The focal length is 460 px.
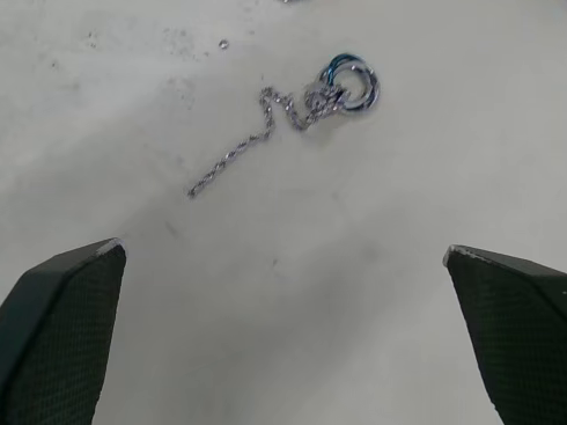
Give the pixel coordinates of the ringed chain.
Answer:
(311, 104)

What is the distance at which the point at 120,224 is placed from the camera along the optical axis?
14.8 cm

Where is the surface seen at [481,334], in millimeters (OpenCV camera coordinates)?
(39, 24, 91)

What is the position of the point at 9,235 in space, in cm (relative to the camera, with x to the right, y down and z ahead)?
(-9.0, 0.8, 14.2)

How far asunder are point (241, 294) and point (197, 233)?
25mm

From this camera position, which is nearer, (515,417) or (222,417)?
(515,417)

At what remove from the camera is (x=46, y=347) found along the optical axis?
0.200 ft

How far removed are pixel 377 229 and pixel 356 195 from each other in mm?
14

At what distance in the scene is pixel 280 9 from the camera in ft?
0.546

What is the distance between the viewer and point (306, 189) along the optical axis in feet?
0.525

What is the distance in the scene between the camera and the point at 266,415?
0.147 meters

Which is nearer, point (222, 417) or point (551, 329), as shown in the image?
point (551, 329)

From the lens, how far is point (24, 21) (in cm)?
15.2

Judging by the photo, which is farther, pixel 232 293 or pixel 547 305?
pixel 232 293

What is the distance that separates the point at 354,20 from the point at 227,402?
14.2 cm

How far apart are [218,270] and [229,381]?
0.119ft

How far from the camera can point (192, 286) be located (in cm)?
14.9

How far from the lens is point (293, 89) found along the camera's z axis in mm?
164
